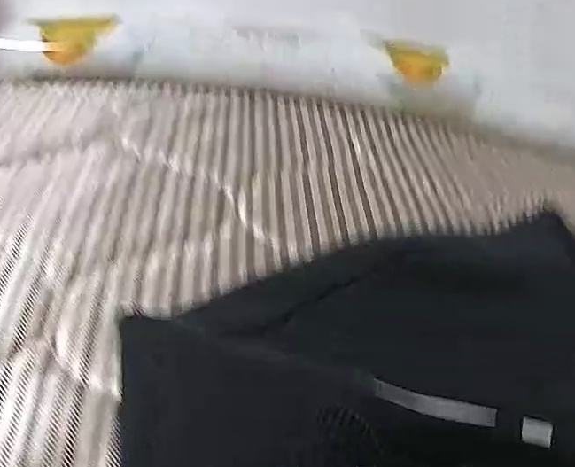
The spot at (x=382, y=456) is less than 4 in from camera, true?
Nope
For this photo, is the spot at (x=264, y=229) or the spot at (x=359, y=402) closer to the camera? Reply in plain English.
Out of the spot at (x=264, y=229) and the spot at (x=359, y=402), closest to the camera is the spot at (x=359, y=402).
Along the viewing direction, how far away is the spot at (x=392, y=395)? Measure in inches. Reply in plain English.
Along the camera's viewing axis, the spot at (x=392, y=395) is 6.8 in out.
Guess how far the spot at (x=563, y=197) is from the lens. Measure in inches. Reply in plain English.
The z-distance from the camera to the spot at (x=563, y=197) is 13.8 in.
What distance is the spot at (x=572, y=238) from the camera at? Measure in inches. Reply in plain English.
From the viewpoint of this photo, the spot at (x=572, y=238) is 10.1 in away.
Please tell me the depth of the spot at (x=7, y=284) as seen from the camera. Measure in inches. Reply in plain English.
From the lens, the spot at (x=7, y=284) is about 8.4 in away.
